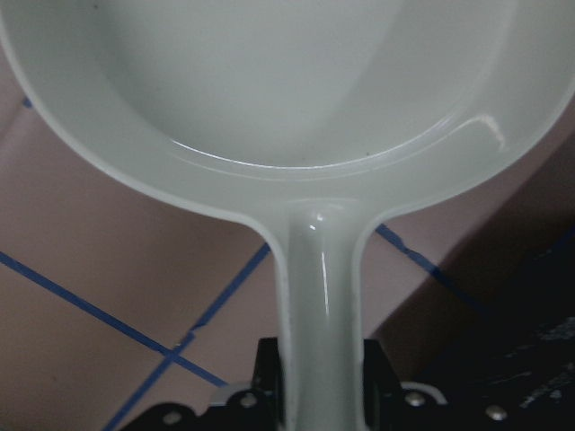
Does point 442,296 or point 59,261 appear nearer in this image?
point 59,261

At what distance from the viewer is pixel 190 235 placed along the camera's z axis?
39.8 centimetres

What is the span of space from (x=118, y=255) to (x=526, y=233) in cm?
40.3

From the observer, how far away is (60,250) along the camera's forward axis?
0.394 metres

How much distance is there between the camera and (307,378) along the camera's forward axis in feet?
0.486

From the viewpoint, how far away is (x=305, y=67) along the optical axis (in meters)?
0.204

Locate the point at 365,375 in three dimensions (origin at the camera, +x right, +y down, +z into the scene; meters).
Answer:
(0.026, 0.055, 0.144)

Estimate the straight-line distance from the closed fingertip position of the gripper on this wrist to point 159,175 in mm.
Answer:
99

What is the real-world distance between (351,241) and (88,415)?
43.9cm

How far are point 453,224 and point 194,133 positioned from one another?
299 mm

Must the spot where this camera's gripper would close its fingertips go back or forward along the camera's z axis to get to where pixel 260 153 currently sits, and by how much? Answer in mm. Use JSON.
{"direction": "forward", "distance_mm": 46}

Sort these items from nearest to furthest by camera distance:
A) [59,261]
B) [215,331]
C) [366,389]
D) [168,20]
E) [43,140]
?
[366,389] → [168,20] → [43,140] → [59,261] → [215,331]

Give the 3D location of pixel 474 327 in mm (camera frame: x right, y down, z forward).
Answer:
(198, 120, 447)

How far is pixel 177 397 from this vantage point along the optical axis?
457mm

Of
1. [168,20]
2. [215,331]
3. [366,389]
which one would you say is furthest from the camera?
[215,331]

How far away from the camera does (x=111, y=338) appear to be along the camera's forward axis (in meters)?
0.428

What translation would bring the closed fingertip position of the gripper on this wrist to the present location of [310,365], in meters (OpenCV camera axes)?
(-0.004, -0.004, -0.012)

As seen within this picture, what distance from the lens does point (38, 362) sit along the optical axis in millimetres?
431

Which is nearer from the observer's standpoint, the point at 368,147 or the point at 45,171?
the point at 368,147

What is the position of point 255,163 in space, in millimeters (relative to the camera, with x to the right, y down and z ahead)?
(-17, -26, 207)

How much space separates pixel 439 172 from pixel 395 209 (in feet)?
0.103

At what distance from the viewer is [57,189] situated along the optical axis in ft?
1.228

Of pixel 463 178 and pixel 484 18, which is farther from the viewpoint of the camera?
pixel 484 18

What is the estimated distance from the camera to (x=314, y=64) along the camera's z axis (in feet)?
0.669

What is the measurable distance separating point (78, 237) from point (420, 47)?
0.338 metres

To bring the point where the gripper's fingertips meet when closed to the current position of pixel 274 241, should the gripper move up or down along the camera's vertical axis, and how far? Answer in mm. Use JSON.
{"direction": "up", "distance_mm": 48}

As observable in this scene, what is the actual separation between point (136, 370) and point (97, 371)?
0.131 feet
